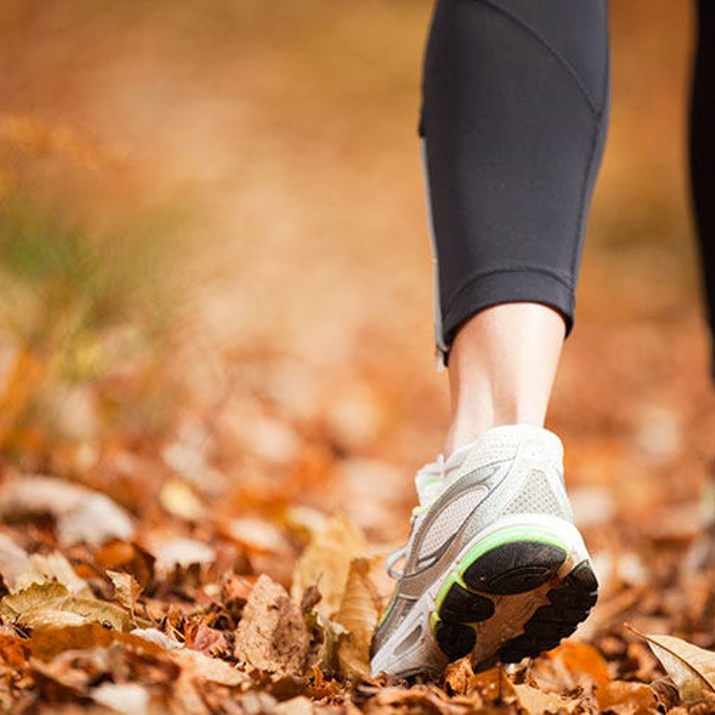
Query: width of the shoe sole?
Result: About 107 mm
Query: How far into the scene is the white running shoe at (488, 559), counting from the camera?
Result: About 1126 mm
Query: Measure longest side of the cropped legging hem at (505, 293).
Result: About 88 mm
Query: Could you estimate how far the shoe sole is from the camera?
Result: About 1129 mm
